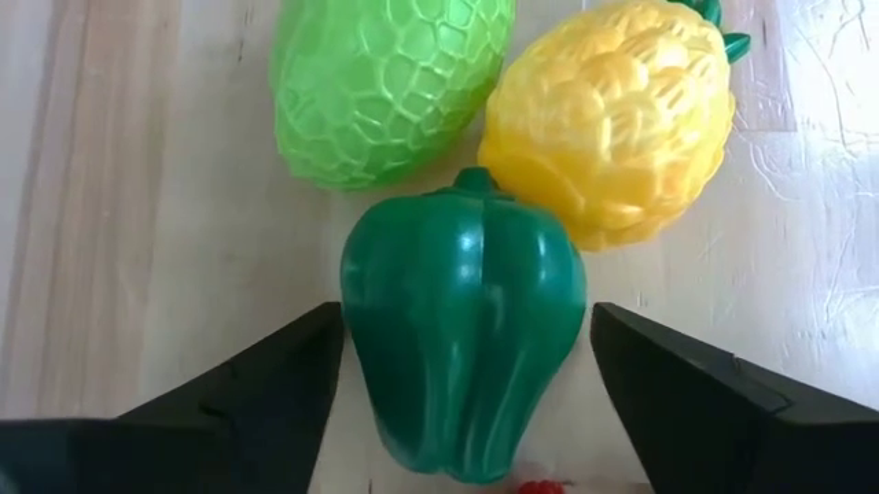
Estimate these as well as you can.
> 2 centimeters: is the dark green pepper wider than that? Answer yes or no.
Yes
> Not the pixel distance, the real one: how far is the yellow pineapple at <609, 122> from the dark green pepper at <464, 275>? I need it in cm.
About 3 centimeters.
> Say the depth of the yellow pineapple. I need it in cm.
The depth is 7 centimeters.
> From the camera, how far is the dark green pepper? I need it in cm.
Depth: 7 centimeters.
